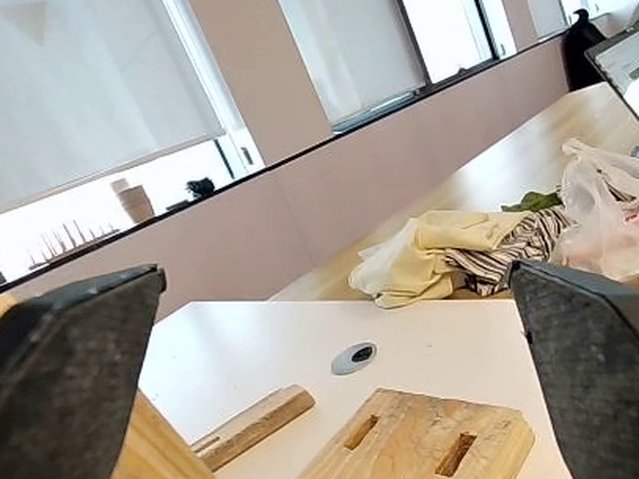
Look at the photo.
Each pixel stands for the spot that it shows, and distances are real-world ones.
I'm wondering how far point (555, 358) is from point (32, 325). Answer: 8.4 cm
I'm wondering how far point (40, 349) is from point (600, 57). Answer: 79.8 cm
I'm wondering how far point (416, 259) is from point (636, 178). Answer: 26.4 cm
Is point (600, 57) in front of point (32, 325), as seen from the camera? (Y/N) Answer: N
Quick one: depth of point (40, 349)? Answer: 6.5 cm
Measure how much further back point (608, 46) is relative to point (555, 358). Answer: 62.3 cm
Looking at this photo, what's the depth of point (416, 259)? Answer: 62.5 cm
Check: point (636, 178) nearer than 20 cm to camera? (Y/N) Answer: N
